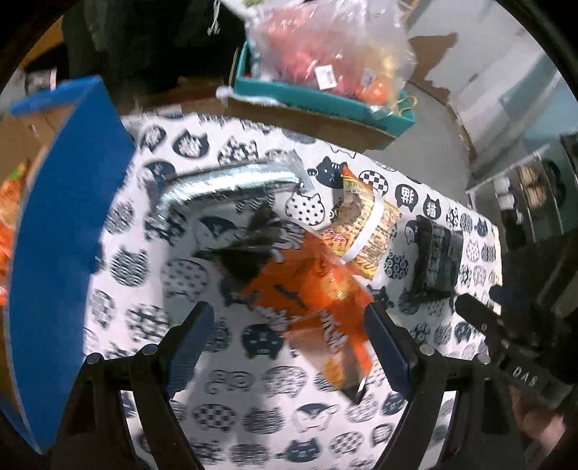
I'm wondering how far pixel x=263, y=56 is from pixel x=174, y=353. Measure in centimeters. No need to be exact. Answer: 43 cm.
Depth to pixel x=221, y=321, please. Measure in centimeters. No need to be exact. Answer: 18 cm.
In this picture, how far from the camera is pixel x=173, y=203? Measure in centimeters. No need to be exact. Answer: 16 cm.
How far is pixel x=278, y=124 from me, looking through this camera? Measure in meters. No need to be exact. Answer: 0.37 m.
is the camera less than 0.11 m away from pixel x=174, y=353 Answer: Yes.
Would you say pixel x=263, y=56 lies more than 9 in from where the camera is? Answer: Yes.
